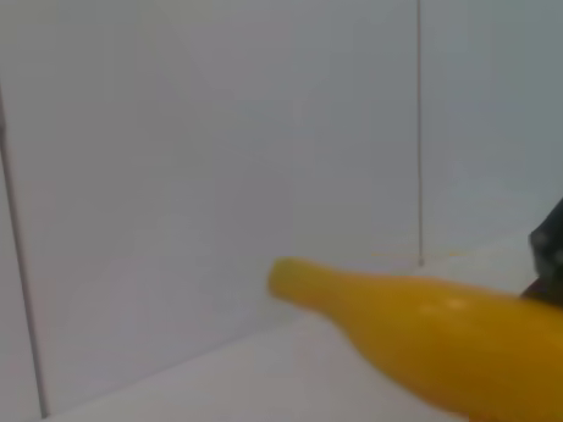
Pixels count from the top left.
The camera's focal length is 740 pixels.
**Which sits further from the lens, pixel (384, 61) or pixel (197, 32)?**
Pixel (384, 61)

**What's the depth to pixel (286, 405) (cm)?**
46.6 centimetres

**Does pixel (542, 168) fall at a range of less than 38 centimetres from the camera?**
No

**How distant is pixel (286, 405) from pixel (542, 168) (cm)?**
51.8 centimetres

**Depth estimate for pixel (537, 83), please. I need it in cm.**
81.6 centimetres

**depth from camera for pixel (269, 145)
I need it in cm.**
55.8 centimetres

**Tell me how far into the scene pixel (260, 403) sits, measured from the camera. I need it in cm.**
47.0 centimetres

